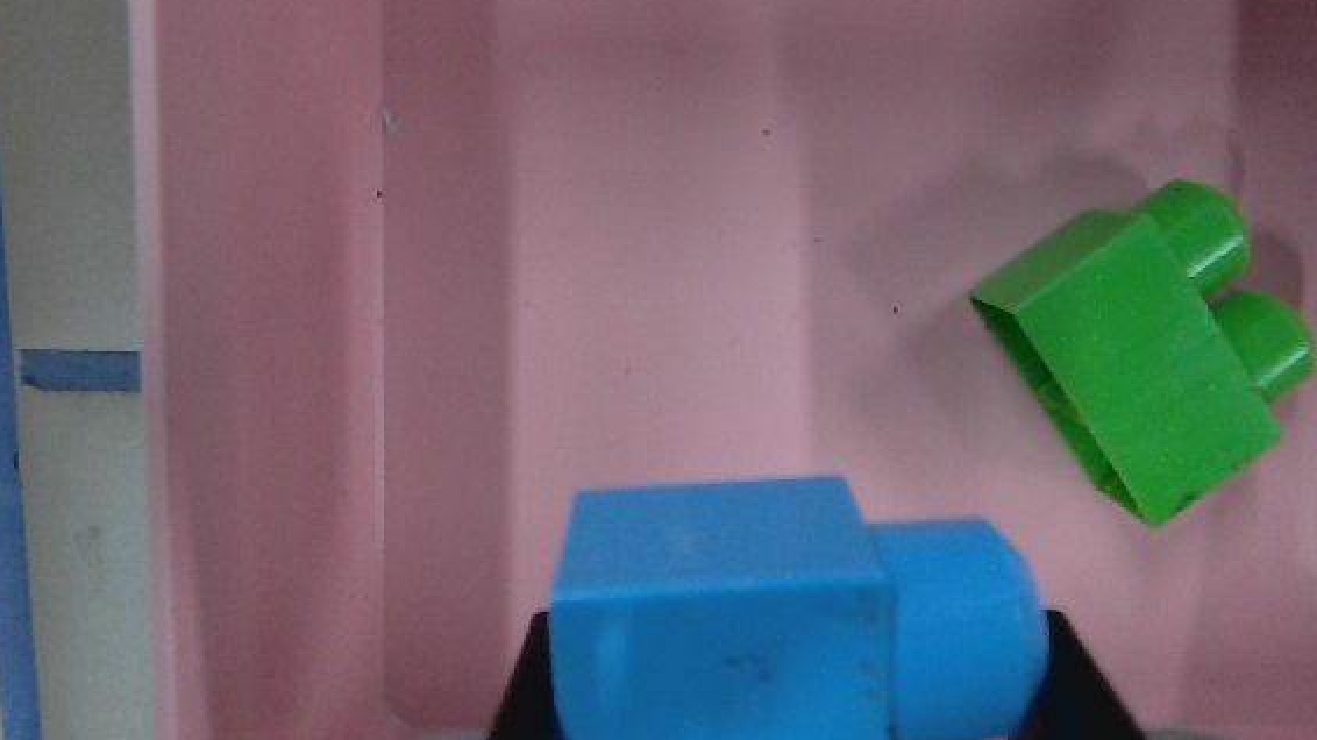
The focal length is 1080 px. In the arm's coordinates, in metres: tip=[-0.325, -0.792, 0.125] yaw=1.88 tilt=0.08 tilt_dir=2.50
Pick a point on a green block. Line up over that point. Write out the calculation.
Green block: pixel (1157, 380)
Going straight down, the gripper lands at: (811, 654)
Error right in the picture ≈ 0.089 m
Error up in the picture ≈ 0.025 m
Picture right, in the arm's axes = (cos(yaw), sin(yaw)) = (cos(1.88), sin(1.88)) = (-0.304, 0.953)
Picture up, in the arm's axes = (-sin(yaw), cos(yaw)) = (-0.953, -0.304)
Move = error right × picture right + error up × picture up = 0.089 × (-0.304, 0.953) + 0.025 × (-0.953, -0.304) = (-0.051, 0.077) m
Target = tip + move = (-0.325, -0.792) + (-0.051, 0.077) = (-0.376, -0.715) m
Length of the move = √((-0.051)² + 0.077²) = 0.092 m
Lined up already (within 0.02 m)? 0.092 ≥ 0.02, so no
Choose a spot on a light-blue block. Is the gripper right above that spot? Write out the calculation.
Light-blue block: pixel (717, 610)
Going straight down, the gripper lands at: (811, 654)
Error right in the picture ≈ -0.015 m
Error up in the picture ≈ 0.021 m
Picture right, in the arm's axes = (cos(yaw), sin(yaw)) = (cos(1.88), sin(1.88)) = (-0.304, 0.953)
Picture up, in the arm's axes = (-sin(yaw), cos(yaw)) = (-0.953, -0.304)
Move = error right × picture right + error up × picture up = -0.015 × (-0.304, 0.953) + 0.021 × (-0.953, -0.304) = (-0.015, -0.021) m
Target = tip + move = (-0.325, -0.792) + (-0.015, -0.021) = (-0.340, -0.813) m
Length of the move = √((-0.015)² + (-0.021)²) = 0.026 m
Lined up (within 0.02 m)? 0.026 ≥ 0.02, so no
